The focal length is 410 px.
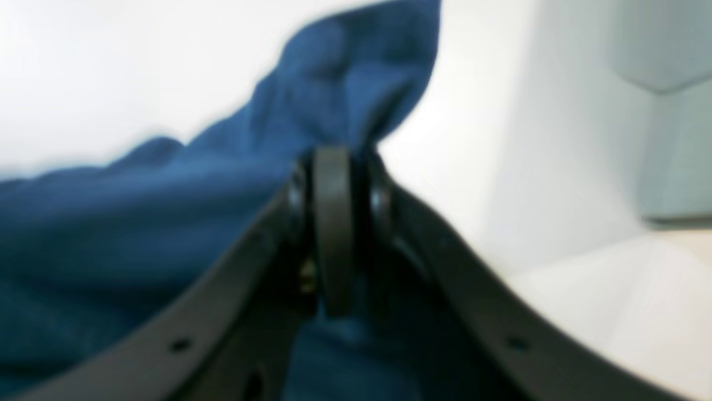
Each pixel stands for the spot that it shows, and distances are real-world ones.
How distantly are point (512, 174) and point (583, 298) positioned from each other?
9.6 cm

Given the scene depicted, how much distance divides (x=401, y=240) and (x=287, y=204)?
2.7cm

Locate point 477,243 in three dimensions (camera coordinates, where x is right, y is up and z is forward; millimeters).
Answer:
(74, -26, 252)

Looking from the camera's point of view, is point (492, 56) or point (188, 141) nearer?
point (188, 141)

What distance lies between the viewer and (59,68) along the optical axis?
0.635ft

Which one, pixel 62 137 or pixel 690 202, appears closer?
pixel 62 137

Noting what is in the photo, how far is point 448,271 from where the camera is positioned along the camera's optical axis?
74 mm

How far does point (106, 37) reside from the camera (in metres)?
0.200

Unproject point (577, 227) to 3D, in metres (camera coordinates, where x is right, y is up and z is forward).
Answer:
(0.146, -0.018, 0.273)

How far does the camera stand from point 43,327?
0.162m

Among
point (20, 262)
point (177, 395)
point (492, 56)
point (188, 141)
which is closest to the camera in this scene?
point (177, 395)

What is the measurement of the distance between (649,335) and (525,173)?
149mm

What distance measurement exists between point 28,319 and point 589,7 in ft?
1.196

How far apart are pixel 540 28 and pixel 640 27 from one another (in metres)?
0.087

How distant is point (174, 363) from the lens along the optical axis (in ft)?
0.179

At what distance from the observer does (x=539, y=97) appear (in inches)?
10.65

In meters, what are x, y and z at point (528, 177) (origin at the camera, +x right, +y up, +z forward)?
(0.111, 0.015, 0.265)

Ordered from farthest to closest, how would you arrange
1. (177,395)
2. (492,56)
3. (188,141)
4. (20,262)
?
(492,56), (188,141), (20,262), (177,395)

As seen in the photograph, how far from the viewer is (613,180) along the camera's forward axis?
284 mm

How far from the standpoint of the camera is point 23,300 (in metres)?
0.162

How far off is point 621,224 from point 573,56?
0.120 metres

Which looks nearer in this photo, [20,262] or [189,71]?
[20,262]

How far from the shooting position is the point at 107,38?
20.0 centimetres
